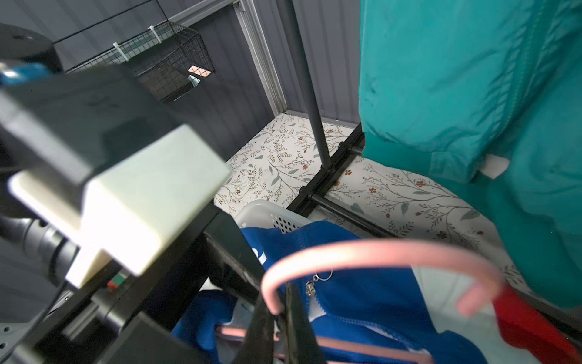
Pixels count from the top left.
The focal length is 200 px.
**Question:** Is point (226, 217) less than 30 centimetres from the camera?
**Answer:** yes

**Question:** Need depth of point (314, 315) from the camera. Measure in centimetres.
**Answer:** About 20.0 centimetres.

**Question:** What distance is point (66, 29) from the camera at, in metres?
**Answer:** Estimated at 0.418 metres.

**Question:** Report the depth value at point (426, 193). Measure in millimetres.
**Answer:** Looks like 400 millimetres.

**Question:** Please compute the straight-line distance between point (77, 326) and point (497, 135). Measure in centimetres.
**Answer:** The distance is about 32.1 centimetres.

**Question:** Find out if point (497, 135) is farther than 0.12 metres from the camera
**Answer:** yes

